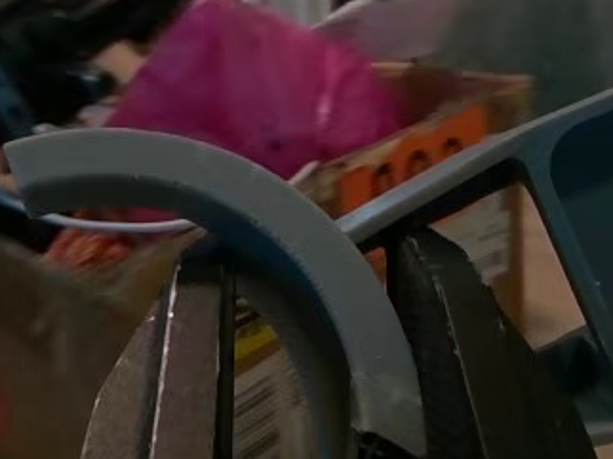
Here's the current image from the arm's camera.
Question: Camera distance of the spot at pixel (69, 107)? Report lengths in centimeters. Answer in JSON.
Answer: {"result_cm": 31.6}

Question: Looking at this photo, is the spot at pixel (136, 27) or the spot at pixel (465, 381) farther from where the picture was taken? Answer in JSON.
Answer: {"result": "spot at pixel (136, 27)"}

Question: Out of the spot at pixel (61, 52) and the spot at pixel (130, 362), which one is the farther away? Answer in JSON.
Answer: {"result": "spot at pixel (61, 52)"}

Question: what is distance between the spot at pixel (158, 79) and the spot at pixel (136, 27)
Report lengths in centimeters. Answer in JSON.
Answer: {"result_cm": 2.5}

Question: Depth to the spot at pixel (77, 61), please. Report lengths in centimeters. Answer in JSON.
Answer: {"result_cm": 31.3}

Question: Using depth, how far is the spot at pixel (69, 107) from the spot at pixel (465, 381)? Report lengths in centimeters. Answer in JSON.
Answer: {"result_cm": 27.5}

